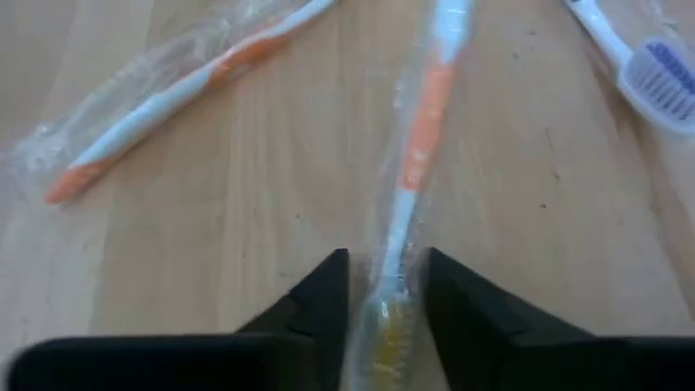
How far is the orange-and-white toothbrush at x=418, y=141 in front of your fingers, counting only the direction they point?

30 millimetres.

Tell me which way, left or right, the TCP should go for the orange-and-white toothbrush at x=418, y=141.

Right.

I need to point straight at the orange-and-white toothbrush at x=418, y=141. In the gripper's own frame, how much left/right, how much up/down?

Right: 14 millimetres and up: 31 millimetres.

